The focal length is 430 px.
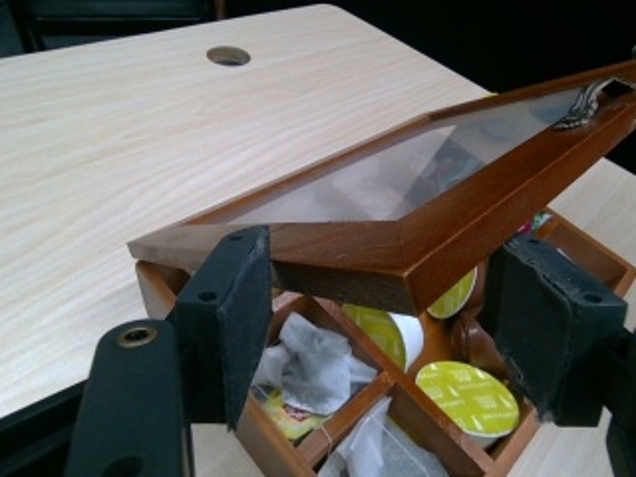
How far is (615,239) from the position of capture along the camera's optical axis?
0.379 metres

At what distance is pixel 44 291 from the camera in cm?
26.9

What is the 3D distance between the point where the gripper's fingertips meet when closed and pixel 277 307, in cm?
12.1

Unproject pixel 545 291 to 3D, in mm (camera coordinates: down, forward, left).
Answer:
(9, 74, -40)

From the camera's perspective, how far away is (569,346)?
2.66 inches

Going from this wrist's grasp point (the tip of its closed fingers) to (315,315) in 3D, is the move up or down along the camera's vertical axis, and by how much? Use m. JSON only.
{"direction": "down", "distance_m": 0.033}

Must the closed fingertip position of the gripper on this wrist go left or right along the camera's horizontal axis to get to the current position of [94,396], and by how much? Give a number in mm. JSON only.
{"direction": "left", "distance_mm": 45}

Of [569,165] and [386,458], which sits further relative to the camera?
[386,458]

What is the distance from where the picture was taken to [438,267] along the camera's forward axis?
0.080 m

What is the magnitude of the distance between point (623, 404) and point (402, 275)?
3.9 centimetres

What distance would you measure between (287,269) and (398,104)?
0.429 m

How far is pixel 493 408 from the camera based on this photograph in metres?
0.211

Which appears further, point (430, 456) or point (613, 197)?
point (613, 197)

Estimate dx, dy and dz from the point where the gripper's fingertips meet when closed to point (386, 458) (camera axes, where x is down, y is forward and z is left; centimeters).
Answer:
(9.1, 7.8, -1.4)

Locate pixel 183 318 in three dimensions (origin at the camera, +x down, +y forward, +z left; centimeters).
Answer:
(1.3, 7.1, 2.2)

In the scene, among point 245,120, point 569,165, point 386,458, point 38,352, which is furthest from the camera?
point 245,120

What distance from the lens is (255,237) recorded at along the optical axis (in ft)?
0.307

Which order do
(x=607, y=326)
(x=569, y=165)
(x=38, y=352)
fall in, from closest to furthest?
(x=607, y=326), (x=569, y=165), (x=38, y=352)

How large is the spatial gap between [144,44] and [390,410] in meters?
0.472

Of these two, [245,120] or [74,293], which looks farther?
[245,120]

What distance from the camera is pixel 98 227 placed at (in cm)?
30.7

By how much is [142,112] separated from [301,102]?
0.156m

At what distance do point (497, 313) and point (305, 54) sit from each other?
0.513 metres

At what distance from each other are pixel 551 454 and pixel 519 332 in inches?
8.47

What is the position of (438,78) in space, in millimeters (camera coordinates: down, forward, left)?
(-208, 551, -157)

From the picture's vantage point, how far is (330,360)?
207mm

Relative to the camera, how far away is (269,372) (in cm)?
20.2
